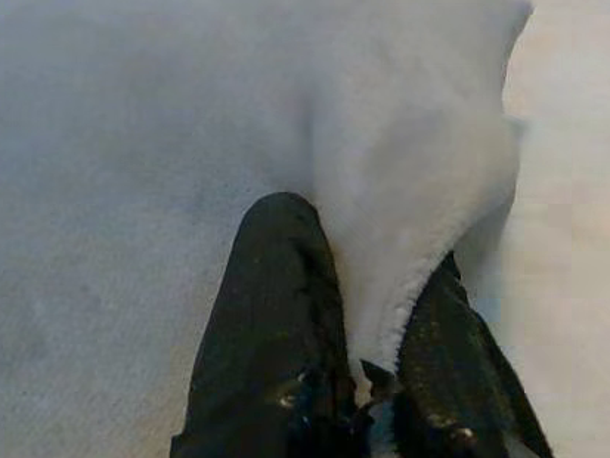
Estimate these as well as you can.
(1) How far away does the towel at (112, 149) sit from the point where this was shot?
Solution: Approximately 4.4 inches.
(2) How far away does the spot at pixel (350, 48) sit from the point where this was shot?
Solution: Approximately 4.7 inches.
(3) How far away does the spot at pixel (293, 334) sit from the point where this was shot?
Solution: Approximately 2.5 inches.
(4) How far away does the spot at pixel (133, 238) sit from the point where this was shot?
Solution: Approximately 3.9 inches.
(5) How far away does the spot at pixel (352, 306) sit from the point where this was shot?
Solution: Approximately 2.8 inches.
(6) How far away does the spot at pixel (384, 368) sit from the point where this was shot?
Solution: Approximately 2.5 inches.
